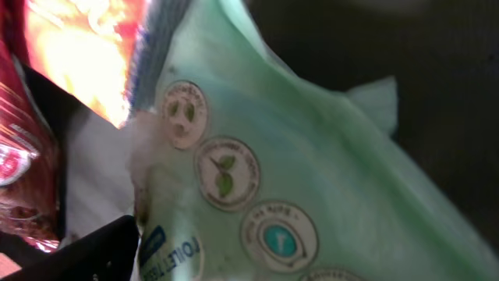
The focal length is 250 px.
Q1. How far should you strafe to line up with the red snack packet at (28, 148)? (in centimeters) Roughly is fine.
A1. Left: 8 centimeters.

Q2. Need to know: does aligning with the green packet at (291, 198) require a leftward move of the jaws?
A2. No.

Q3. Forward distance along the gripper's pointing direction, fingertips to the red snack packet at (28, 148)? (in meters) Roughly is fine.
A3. 0.01 meters.

